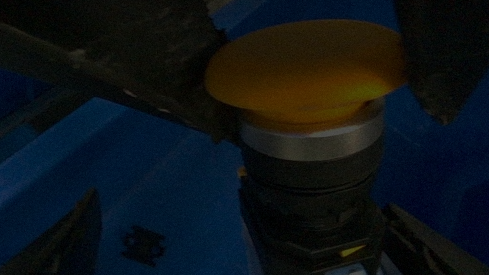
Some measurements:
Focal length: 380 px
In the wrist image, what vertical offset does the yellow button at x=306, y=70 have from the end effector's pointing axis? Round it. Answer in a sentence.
Looking through the wrist camera, the vertical separation between the gripper's forward line and the yellow button at x=306, y=70 is 5 centimetres up.
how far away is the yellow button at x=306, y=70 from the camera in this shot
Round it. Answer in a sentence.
The distance from the camera to the yellow button at x=306, y=70 comes out to 6 centimetres.
